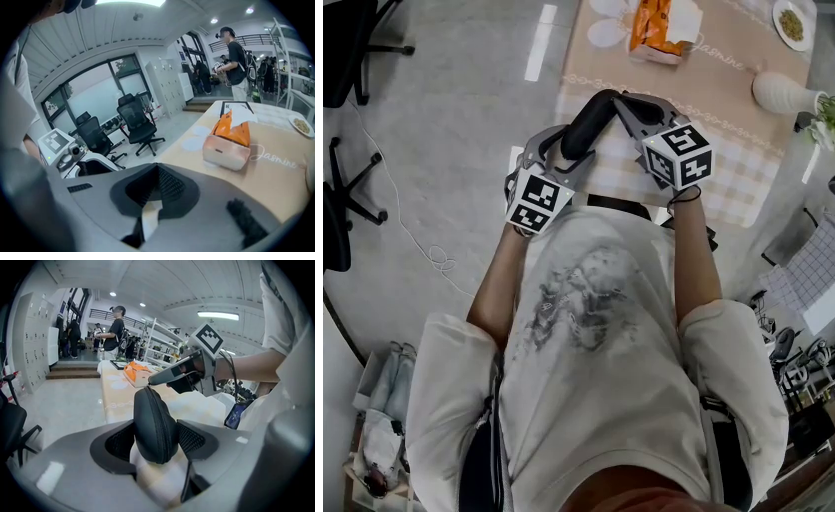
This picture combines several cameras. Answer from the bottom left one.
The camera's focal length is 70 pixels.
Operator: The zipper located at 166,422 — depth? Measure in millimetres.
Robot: about 94 mm
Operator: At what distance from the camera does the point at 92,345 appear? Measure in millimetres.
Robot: about 3047 mm
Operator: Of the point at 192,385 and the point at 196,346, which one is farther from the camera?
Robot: the point at 192,385
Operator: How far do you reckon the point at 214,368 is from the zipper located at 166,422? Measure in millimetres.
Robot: about 137 mm
